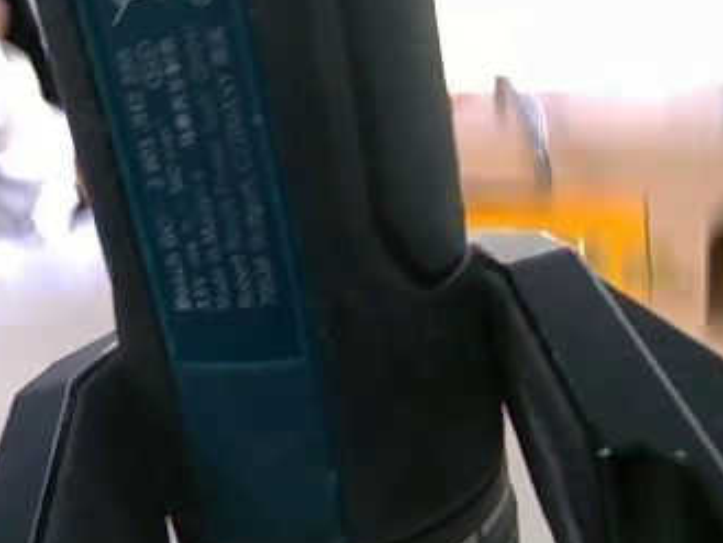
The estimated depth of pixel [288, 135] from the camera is 71 mm.
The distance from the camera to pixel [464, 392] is 85 mm.
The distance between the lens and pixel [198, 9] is 68 mm.
